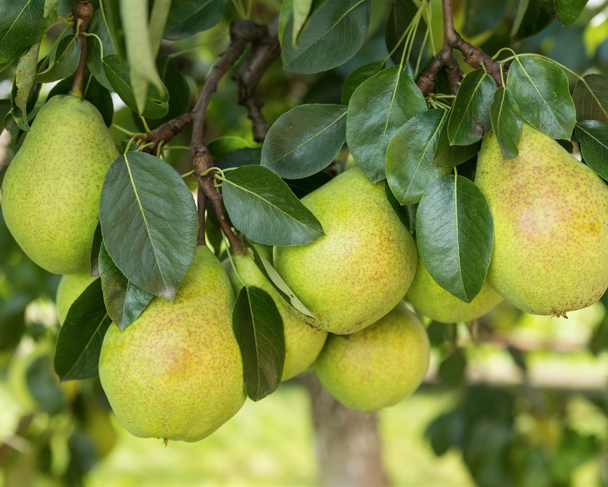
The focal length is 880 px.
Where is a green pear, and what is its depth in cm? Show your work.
Pixel: (177, 359)
Edges: (147, 436), (217, 260)
Span in the image = √((217 − 147)² + (436 − 260)²) = 189 px
Actual span ≈ 9.4 cm
Distance = focal length × actual span / span in the image = 880 × 9.4 / 189 = 43.8 cm
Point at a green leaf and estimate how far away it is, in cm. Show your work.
Pixel: (149, 223)
Edges: (132, 152), (167, 299)
Span in the image = √((167 − 132)² + (299 − 152)²) = 151 px
Actual span ≈ 7.4 cm
Distance = focal length × actual span / span in the image = 880 × 7.4 / 151 = 43.1 cm
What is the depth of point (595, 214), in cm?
41.5
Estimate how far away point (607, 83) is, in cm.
46.9
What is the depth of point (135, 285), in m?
0.43
